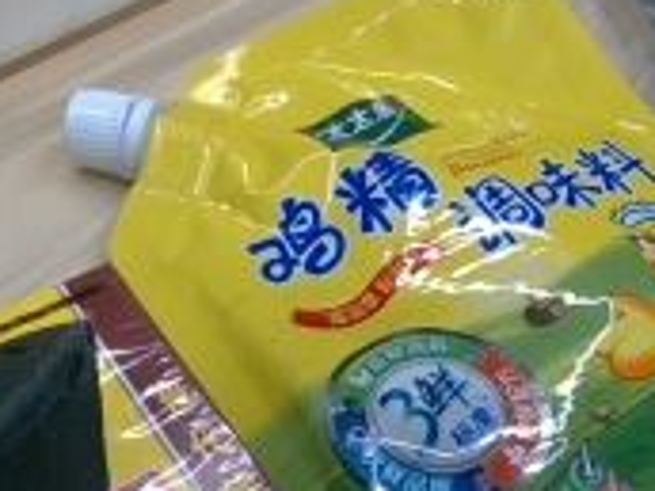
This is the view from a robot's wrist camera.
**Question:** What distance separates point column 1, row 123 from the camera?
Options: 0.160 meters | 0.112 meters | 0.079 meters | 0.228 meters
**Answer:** 0.228 meters

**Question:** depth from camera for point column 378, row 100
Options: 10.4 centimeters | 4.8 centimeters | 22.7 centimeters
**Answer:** 22.7 centimeters

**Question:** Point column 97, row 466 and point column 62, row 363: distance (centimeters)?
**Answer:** 1.4 centimeters

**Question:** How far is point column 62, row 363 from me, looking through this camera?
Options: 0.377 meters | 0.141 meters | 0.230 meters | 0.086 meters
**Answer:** 0.086 meters

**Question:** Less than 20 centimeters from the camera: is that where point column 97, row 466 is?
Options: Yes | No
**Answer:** Yes

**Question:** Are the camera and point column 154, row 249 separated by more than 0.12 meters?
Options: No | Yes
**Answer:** Yes

